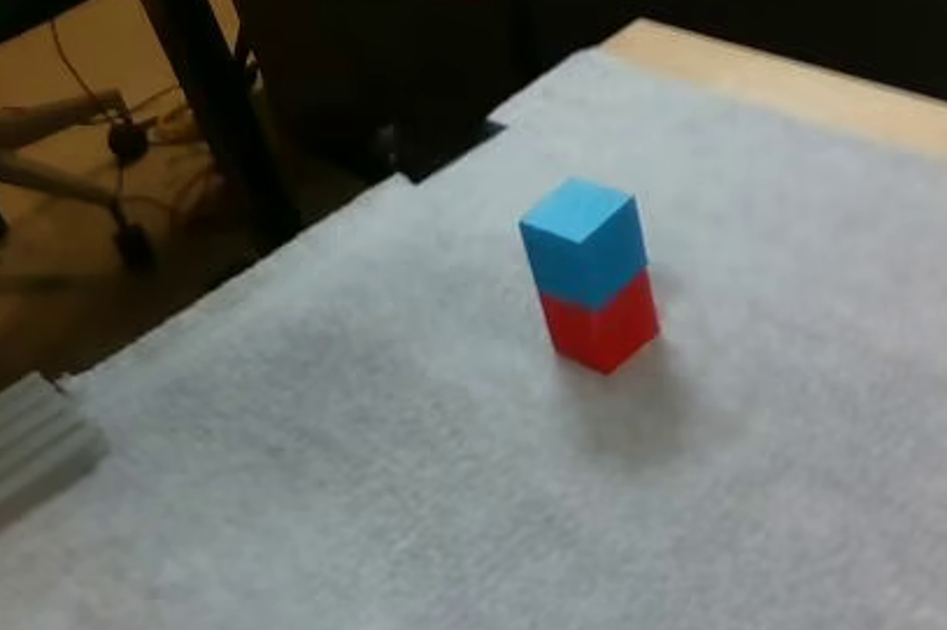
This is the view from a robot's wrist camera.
Judging by the image, how wide do you think the blue cube is? [centimeters] Digits only.
5.2
Give me the depth of the blue cube. [centimeters] Digits only.
62.4
